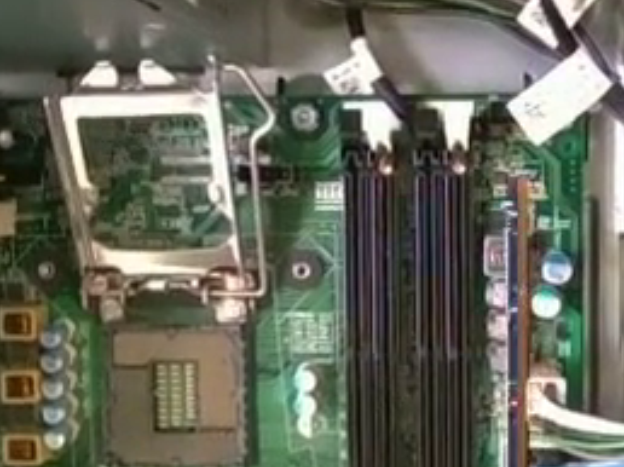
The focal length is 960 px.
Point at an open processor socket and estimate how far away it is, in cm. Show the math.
Pixel: (172, 385)
Edge pixels: (110, 394), (246, 399)
Apparent size = √((246 − 110)² + (399 − 394)²) = 136 px
Real size ≈ 4.0 cm
Depth = focal length × real size / apparent size = 960 × 4.0 / 136 = 28.2 cm
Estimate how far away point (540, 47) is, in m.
0.261
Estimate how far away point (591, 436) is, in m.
0.236
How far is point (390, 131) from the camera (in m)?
0.261
